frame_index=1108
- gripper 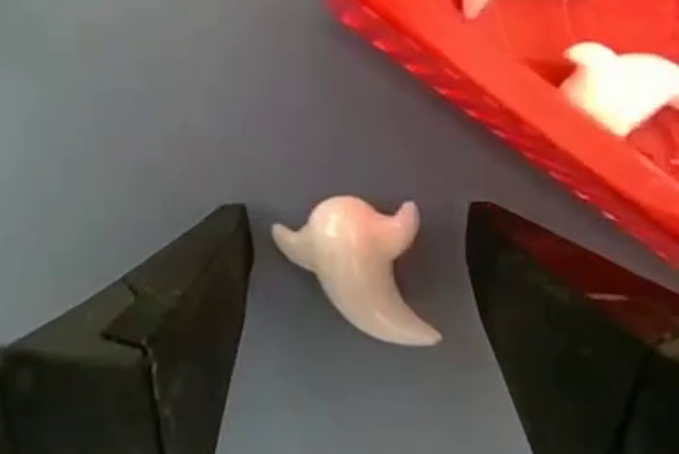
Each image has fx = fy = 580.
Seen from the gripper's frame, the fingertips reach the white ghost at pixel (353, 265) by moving 0.0 inches left, 0.1 inches down and 0.2 inches back.
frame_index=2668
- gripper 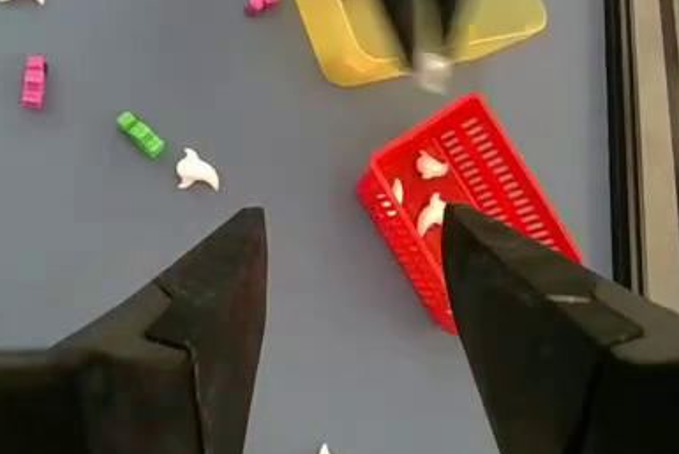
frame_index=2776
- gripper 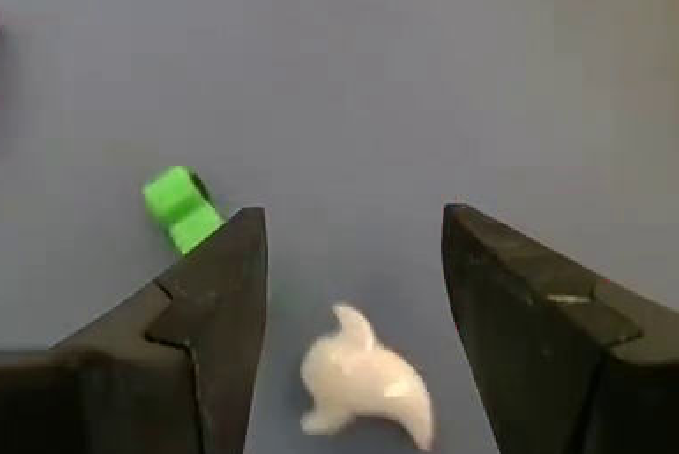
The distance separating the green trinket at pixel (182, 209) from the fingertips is 1.5 inches.
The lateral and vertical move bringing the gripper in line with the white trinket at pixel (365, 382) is 0.1 inches right and 1.1 inches down.
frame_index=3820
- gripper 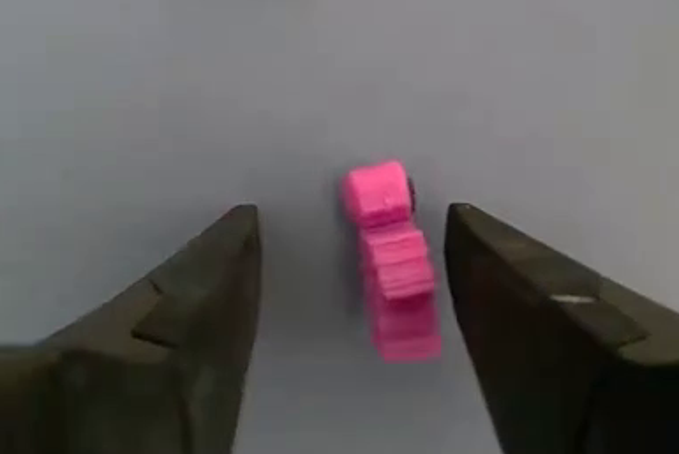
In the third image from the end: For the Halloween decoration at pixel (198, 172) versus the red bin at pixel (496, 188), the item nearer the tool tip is the Halloween decoration.
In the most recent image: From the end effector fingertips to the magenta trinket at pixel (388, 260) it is 0.5 inches.
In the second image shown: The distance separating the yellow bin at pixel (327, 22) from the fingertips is 12.7 inches.
